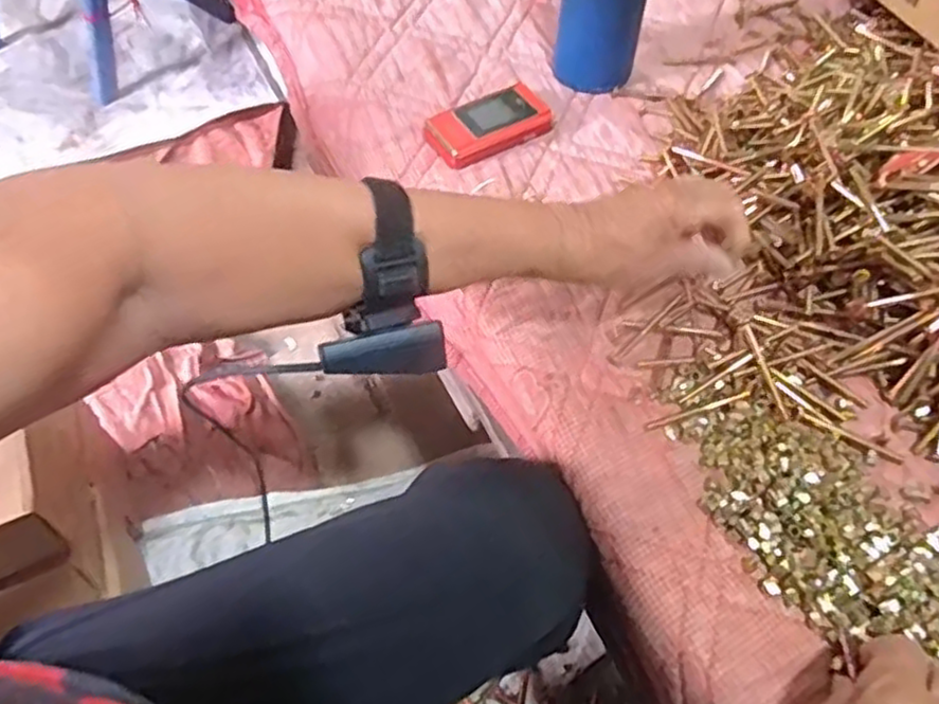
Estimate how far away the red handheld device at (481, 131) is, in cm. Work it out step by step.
Edge pixels: (433, 149), (545, 103)
Physical size ≈ 10.4 cm
Size in the image = √((545 - 433)² + (149 - 103)²) = 121 px
Focal length ≈ 740 px
Distance from the camera = focal length × physical size / size in the image = 740 × 10.4 / 121 = 63.6 cm
